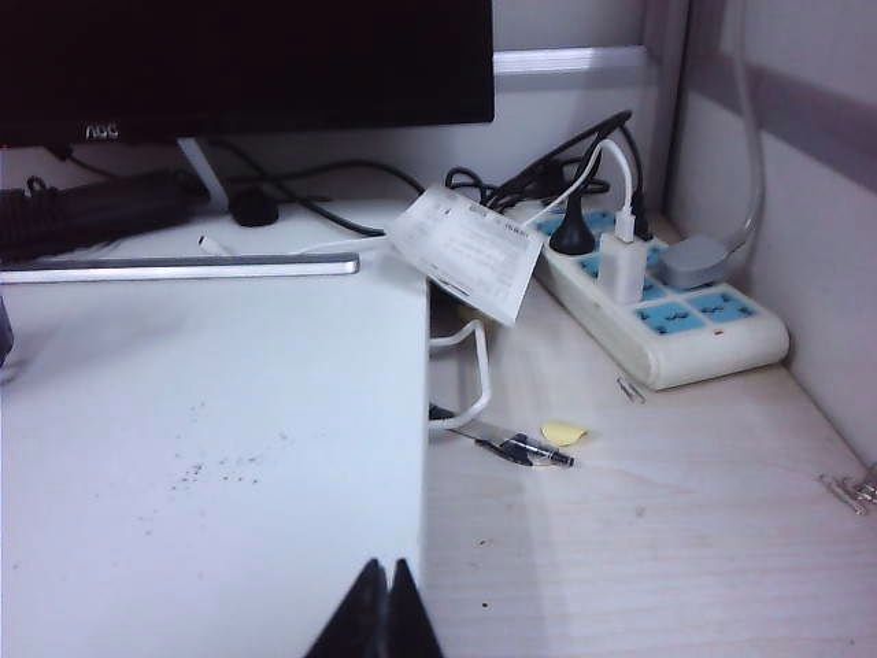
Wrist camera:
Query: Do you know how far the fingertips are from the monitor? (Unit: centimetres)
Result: Distance is 44.1 cm.
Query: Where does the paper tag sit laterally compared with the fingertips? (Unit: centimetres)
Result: Approximately 2.3 cm to the right.
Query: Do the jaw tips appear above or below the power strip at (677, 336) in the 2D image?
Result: In the 2D image, the jaw tips are below the power strip at (677, 336).
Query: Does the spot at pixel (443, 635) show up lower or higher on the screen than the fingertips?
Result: The spot at pixel (443, 635) is lower in the picture.
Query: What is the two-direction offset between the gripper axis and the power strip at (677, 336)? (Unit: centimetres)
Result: You'd move 14.6 cm to the right and 12.4 cm down.
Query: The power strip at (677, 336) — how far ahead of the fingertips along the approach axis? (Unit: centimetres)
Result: Approx. 26.5 cm.
